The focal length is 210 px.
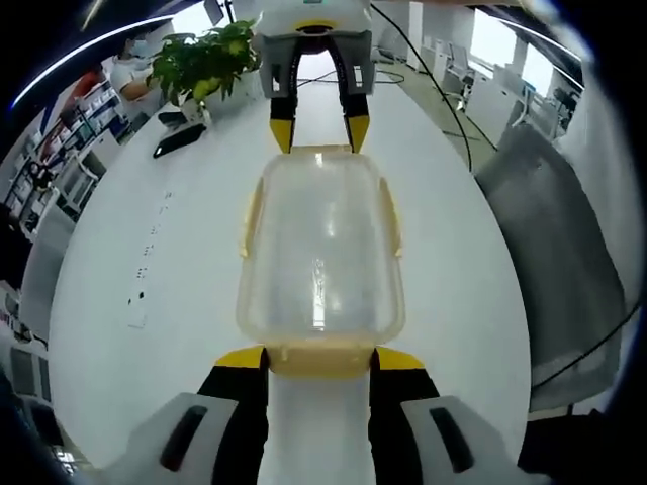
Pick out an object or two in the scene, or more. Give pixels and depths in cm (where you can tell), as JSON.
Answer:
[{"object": "white table", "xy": [152, 253], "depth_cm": 27.6}, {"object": "clear container", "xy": [321, 253]}, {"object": "yellow end latch", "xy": [321, 360], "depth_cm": 10.7}]

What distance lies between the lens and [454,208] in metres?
0.280

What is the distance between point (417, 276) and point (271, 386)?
20.5 cm

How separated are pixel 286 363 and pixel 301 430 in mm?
134

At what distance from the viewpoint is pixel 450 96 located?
213.8 cm

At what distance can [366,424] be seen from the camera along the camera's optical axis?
16.1cm

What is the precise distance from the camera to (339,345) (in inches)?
4.23

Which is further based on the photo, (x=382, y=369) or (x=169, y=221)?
(x=169, y=221)

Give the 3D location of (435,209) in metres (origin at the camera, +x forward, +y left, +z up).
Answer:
(0.280, -0.169, 0.060)

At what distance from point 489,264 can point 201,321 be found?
1.280ft

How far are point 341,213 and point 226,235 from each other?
0.172 m

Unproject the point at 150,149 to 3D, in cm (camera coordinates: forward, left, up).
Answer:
(47.5, 56.0, 33.3)

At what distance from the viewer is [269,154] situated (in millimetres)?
362

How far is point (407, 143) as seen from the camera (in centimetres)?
35.8

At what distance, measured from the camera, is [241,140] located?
15.62 inches

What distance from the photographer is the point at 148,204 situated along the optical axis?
1.102ft

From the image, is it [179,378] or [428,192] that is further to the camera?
[428,192]
